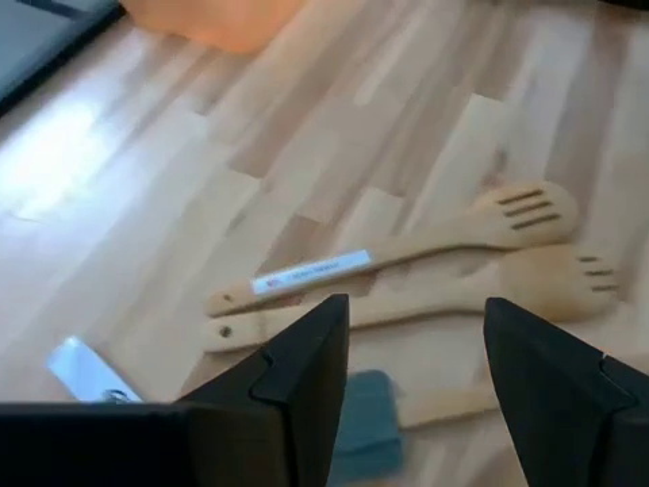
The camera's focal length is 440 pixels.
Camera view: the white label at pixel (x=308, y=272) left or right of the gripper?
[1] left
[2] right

[1] left

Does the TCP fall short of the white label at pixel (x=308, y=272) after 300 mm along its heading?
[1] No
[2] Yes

[1] No

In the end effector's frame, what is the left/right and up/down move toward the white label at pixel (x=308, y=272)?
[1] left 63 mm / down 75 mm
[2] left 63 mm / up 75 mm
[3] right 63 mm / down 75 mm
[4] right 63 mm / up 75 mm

[1] left 63 mm / down 75 mm

